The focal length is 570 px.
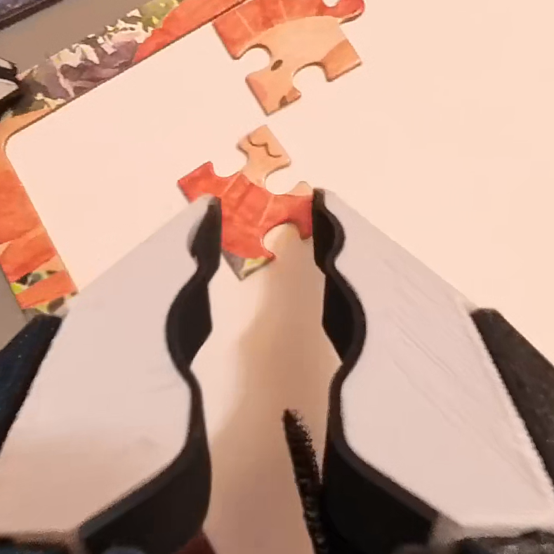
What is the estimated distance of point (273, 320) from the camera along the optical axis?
0.503 feet

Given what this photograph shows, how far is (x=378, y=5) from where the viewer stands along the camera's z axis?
0.538 ft

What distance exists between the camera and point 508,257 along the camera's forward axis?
0.499 ft

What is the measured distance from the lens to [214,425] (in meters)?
0.150

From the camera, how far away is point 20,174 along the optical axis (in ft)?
0.533

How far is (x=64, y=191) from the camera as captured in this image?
0.161 m
